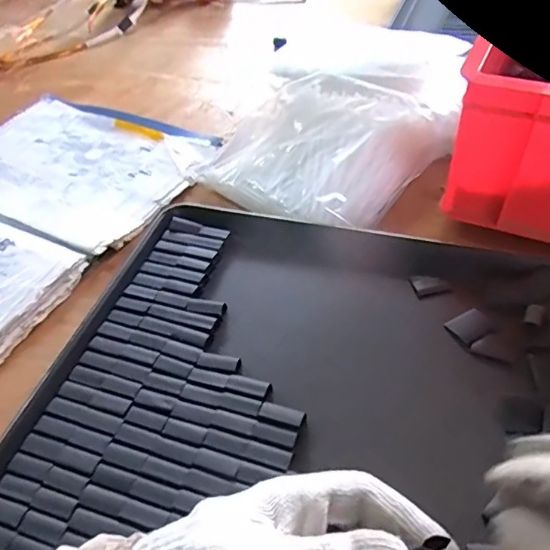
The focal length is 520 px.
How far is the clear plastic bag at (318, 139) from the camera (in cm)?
57.6
